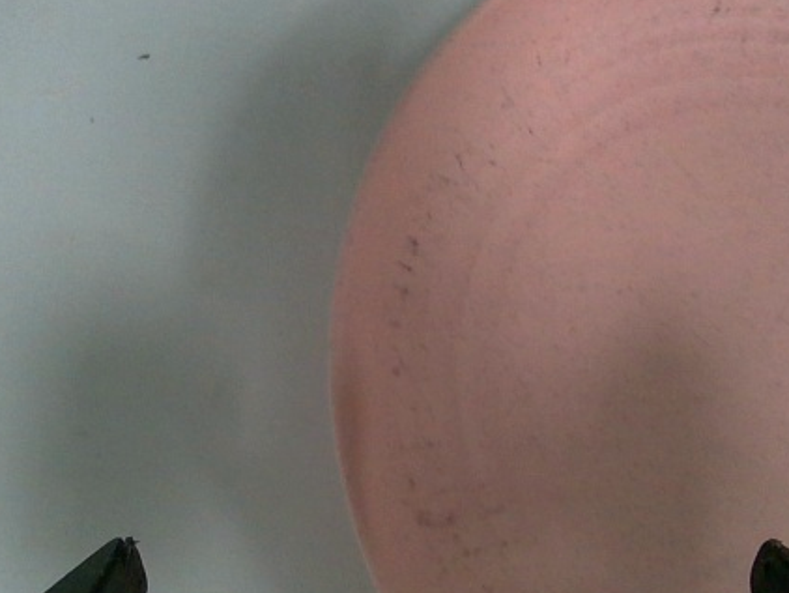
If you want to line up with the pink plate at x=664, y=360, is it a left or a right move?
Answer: right
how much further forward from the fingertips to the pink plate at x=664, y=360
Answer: 7.1 centimeters
